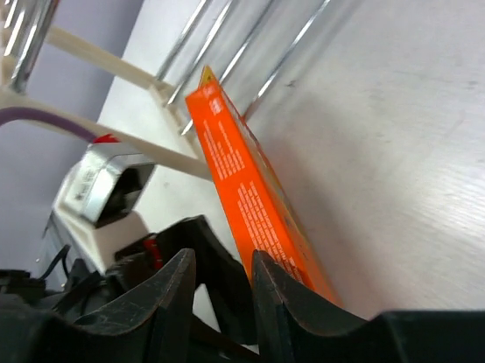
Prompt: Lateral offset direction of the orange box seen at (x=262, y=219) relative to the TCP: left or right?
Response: right

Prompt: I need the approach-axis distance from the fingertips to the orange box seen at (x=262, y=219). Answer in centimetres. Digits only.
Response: 2.1

